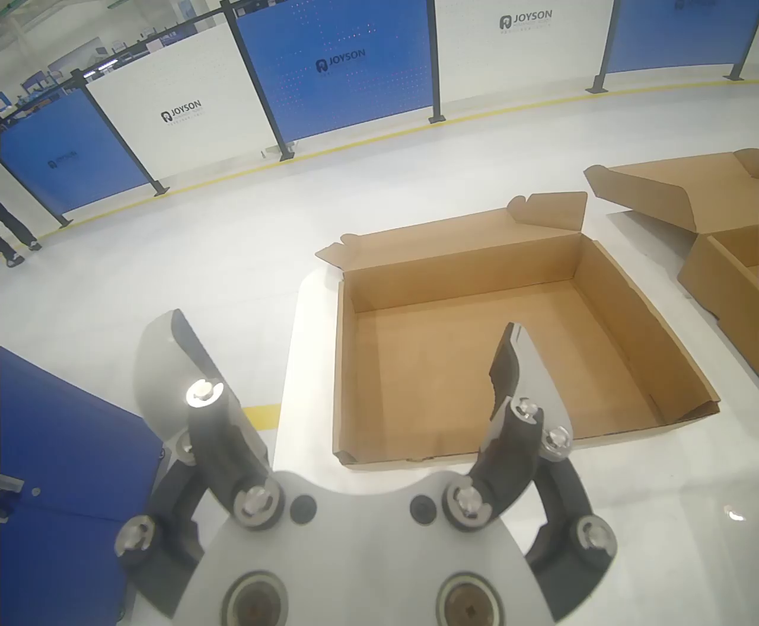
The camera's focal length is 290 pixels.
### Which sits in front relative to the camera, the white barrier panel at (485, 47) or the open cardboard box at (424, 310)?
the open cardboard box

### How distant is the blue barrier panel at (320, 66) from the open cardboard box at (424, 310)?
about 2898 mm

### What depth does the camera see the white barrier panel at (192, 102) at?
about 2479 mm

